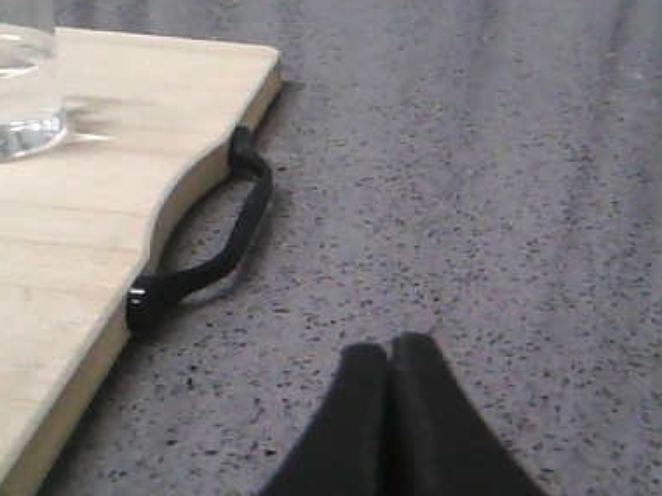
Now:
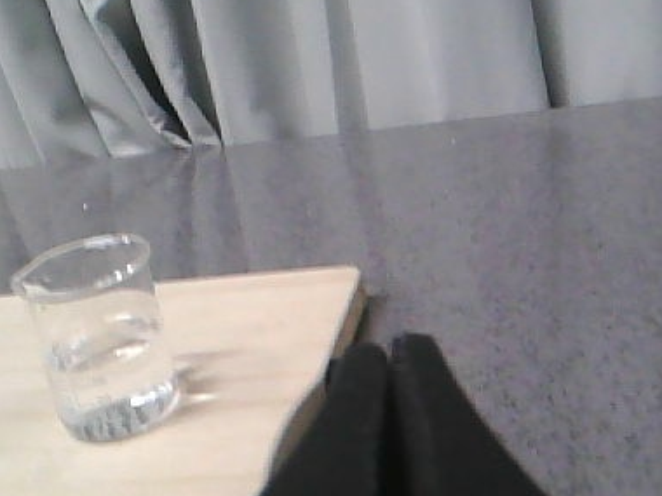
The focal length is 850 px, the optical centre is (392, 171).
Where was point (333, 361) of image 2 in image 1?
[240, 127]
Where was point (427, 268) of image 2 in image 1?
[348, 67]
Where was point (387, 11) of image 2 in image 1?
out of view
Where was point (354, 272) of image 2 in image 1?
[273, 52]
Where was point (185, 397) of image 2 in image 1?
[73, 135]
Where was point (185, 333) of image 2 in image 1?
[80, 76]
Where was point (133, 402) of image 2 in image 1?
[13, 127]
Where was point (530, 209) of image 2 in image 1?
[462, 31]
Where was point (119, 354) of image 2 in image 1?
[3, 72]
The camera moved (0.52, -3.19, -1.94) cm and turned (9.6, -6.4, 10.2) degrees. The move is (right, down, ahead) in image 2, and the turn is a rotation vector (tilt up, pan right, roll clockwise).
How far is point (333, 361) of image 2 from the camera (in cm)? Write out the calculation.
Match in image 1: (240, 127)
Lens distortion: small
With the camera's turn undone = (240, 127) rotated by (-9.6, 6.4, -10.2) degrees = (343, 288)
Shift in y = 288 - 361 = -73 px
Pixels from centre = 288 - 171 = 117 px
Depth = (focal length · move down - pixels from centre · move ahead) / shift = (850 · (-3.19) - 117 · (-1.94)) / (-73) = (-2711.5 - (-226.98)) / (-73) = -2484.52 / (-73) = 34.0 cm
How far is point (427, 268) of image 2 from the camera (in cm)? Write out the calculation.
Match in image 1: (348, 67)
Lens distortion: small
With the camera's turn undone = (348, 67) rotated by (-9.6, 6.4, -10.2) degrees = (438, 210)
Shift in y = 210 - 268 = -58 px
Pixels from centre = 210 - 171 = 39 px
Depth = (focal length · move down - pixels from centre · move ahead) / shift = (850 · (-3.19) - 39 · (-1.94)) / (-58) = (-2711.5 - (-75.66)) / (-58) = -2635.84 / (-58) = 45.4 cm
